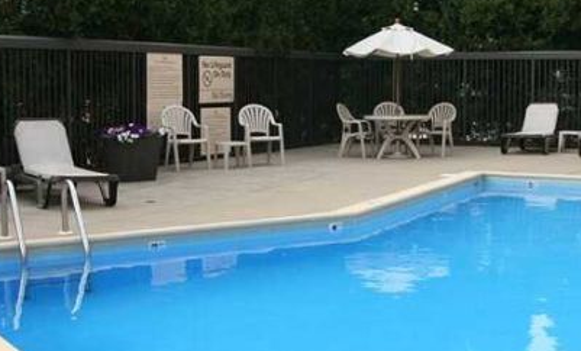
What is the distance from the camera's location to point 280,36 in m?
15.7

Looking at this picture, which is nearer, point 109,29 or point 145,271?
point 145,271

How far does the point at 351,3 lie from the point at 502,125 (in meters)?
3.98

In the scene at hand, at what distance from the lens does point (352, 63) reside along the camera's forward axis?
58.9 feet

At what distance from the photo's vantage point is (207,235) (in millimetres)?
8197

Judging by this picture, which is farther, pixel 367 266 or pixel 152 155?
pixel 152 155

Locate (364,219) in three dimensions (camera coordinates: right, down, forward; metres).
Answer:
(0.71, 0.42, 9.22)

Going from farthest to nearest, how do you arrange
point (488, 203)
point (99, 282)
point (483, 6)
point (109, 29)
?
1. point (483, 6)
2. point (109, 29)
3. point (488, 203)
4. point (99, 282)

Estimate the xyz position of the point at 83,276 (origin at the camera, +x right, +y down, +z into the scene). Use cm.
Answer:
(-151, 74, 721)

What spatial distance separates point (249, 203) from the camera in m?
9.76

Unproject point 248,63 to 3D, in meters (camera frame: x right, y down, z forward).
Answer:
(-0.65, -1.75, 15.14)

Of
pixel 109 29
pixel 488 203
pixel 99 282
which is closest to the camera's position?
pixel 99 282

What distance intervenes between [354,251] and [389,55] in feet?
23.7

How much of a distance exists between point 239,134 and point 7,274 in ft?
26.9

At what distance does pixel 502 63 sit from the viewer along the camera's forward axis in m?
17.1

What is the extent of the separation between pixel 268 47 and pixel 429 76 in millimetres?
3689

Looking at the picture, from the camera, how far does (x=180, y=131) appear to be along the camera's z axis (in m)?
13.4

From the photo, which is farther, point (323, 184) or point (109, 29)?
point (109, 29)

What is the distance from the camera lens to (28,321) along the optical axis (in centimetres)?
611

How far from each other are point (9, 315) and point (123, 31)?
818 centimetres

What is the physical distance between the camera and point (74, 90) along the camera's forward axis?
1207 centimetres

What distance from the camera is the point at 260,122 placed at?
1454 cm

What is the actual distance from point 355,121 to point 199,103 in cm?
251
